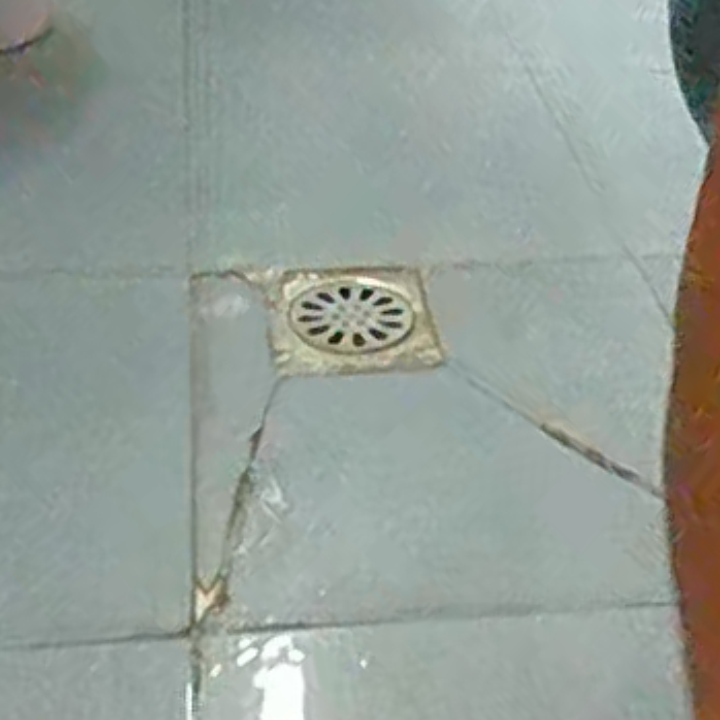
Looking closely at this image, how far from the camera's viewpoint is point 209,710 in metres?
0.509

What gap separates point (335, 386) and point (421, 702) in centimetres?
23.1

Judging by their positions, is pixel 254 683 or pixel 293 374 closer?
pixel 254 683

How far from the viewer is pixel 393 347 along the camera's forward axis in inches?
28.98

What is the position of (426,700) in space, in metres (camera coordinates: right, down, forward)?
(0.028, 0.147, 0.518)

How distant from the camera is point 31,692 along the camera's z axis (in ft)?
1.672

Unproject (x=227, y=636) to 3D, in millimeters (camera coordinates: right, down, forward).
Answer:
(-60, 125, 540)

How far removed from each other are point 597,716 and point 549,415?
21.3 centimetres

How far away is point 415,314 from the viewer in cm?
76.0

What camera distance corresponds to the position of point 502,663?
1.747ft

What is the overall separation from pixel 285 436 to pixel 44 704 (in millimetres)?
210

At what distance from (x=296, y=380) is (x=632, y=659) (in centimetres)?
26.6

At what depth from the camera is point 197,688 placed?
1.702ft

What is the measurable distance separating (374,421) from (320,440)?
0.036 meters

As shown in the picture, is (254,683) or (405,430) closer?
(254,683)

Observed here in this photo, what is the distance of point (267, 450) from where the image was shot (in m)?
0.649

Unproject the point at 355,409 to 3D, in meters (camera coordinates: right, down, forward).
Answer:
(-0.002, 0.029, 0.690)

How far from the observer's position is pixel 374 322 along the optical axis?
0.754 meters

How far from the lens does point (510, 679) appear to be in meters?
0.525

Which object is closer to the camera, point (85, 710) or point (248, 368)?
point (85, 710)

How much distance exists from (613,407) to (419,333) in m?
0.133
